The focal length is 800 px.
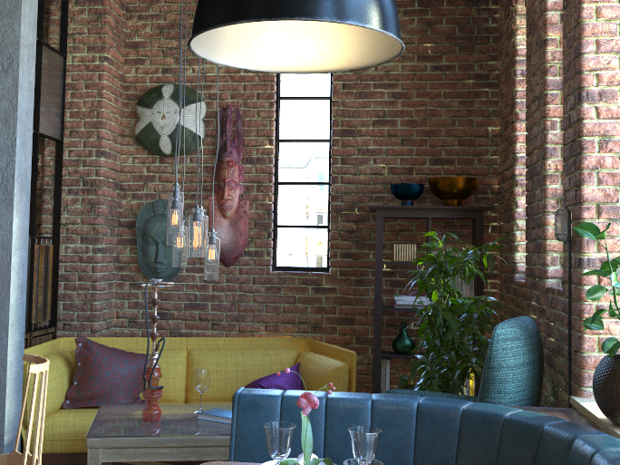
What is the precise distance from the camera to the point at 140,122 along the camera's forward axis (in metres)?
5.65

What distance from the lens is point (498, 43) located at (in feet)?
18.1

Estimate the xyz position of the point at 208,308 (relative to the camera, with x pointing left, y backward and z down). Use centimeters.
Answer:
(72, -567, 54)

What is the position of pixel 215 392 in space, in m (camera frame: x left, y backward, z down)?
(0.62, -5.25, 1.04)

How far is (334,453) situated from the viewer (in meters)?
2.98

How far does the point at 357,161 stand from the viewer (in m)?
5.59

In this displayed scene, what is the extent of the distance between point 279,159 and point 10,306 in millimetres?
2262

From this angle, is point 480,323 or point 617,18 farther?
point 480,323

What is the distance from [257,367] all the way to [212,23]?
3.81 m

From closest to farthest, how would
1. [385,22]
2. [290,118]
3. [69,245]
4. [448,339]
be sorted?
[385,22]
[448,339]
[69,245]
[290,118]

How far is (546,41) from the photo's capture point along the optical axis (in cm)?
392

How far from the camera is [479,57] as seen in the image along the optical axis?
553 cm

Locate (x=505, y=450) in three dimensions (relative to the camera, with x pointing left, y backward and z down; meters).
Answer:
(-0.66, -2.76, 0.73)

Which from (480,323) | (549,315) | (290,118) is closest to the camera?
(549,315)

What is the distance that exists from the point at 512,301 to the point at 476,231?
22.1 inches

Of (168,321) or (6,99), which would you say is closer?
(6,99)

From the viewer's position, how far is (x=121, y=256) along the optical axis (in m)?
5.74

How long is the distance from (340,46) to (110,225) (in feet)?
12.2

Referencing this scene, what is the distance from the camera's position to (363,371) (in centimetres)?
556

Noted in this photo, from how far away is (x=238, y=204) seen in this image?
5603 mm

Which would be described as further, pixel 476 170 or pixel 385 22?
pixel 476 170

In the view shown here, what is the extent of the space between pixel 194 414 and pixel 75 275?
1703 millimetres

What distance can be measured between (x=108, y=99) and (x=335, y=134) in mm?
1602
